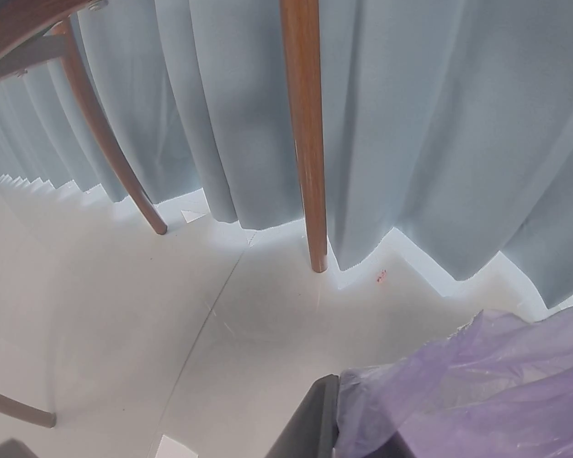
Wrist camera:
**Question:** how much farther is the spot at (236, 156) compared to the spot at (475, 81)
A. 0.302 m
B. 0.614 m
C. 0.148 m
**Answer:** C.

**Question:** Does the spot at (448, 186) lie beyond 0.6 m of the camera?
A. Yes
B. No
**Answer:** B.

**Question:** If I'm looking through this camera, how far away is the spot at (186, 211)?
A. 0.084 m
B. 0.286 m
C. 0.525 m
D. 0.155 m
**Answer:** C.

